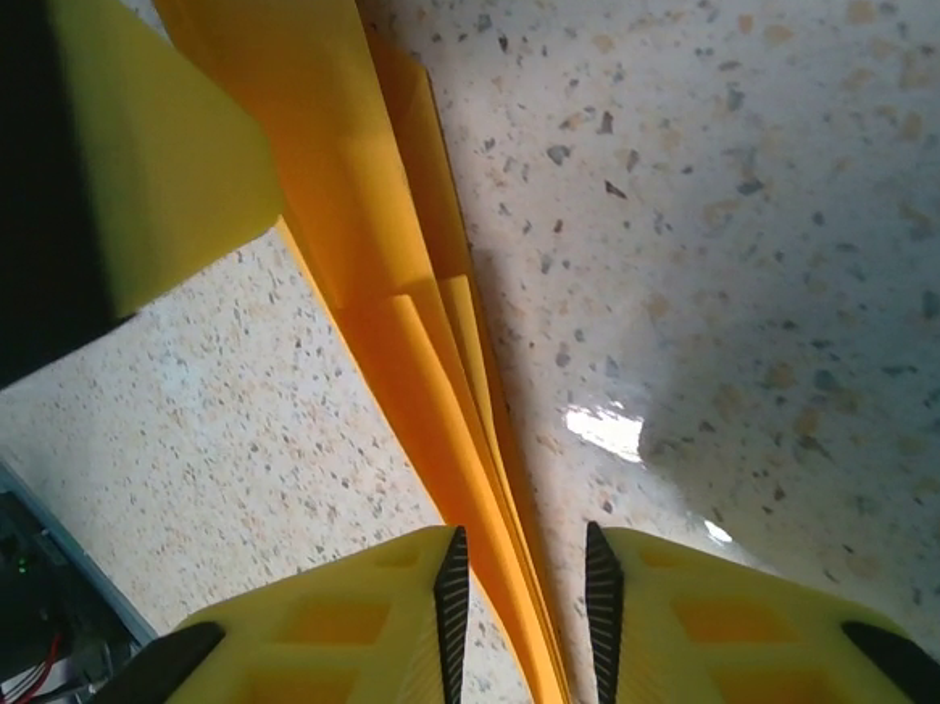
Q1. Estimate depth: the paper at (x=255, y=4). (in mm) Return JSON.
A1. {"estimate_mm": 138}

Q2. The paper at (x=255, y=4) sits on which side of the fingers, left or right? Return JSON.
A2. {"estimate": "left"}

